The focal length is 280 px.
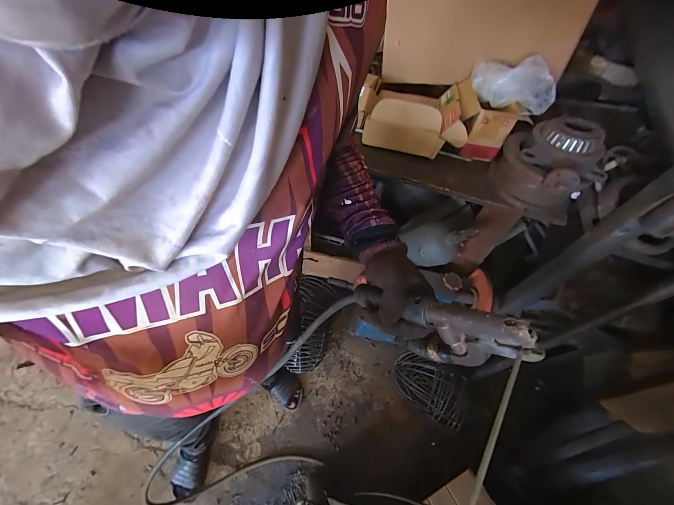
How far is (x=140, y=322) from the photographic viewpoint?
8.61 inches

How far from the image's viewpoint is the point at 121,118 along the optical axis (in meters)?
0.137

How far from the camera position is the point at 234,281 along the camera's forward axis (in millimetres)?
249

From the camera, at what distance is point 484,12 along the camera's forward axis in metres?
0.793

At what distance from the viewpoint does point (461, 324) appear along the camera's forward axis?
28.8 centimetres

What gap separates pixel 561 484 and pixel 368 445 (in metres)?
0.771

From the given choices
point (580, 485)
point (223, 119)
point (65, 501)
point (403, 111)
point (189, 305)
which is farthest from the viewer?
point (580, 485)

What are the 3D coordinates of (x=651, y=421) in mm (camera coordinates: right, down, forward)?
(745, 402, 674)

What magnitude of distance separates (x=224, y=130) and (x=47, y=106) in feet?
0.221

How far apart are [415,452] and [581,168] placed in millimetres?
1061

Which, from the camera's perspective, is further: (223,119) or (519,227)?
(519,227)

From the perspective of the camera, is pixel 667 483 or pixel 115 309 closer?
pixel 115 309

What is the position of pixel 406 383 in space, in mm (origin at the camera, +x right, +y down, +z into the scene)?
(281, 529, 1146)

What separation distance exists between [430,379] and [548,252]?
636mm

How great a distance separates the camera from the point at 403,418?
1119 millimetres

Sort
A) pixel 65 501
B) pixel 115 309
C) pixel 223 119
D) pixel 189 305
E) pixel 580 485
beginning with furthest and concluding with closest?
pixel 580 485 → pixel 65 501 → pixel 189 305 → pixel 115 309 → pixel 223 119

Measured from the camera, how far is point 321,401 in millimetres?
1118

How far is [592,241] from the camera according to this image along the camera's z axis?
2.168 feet

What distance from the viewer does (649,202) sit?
1.763 feet

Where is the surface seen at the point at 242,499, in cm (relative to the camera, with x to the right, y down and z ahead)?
(-30.9, 81.1, 93.2)

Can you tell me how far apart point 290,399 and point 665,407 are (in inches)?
41.37

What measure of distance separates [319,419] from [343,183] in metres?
1.005
